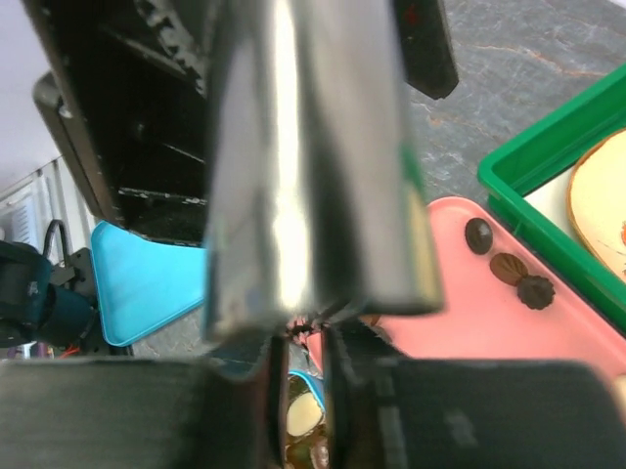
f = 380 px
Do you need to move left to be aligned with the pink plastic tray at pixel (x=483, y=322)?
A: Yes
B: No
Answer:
B: No
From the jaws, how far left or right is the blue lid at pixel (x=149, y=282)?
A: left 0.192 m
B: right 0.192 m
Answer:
A: left 0.192 m
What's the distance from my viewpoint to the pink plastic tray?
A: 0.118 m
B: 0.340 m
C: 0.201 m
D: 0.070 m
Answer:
B: 0.340 m
